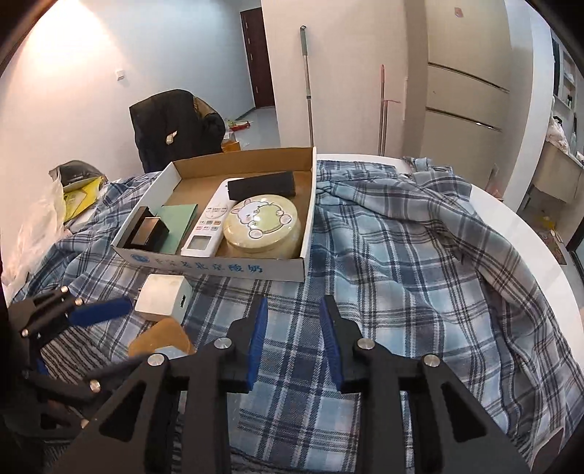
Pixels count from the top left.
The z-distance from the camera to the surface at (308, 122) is 1467 millimeters.
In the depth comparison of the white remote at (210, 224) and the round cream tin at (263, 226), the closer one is the round cream tin.
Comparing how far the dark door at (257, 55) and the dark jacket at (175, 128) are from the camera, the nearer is the dark jacket.
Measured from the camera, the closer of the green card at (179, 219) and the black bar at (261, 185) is the black bar.
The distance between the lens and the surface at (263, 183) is 221 millimeters.
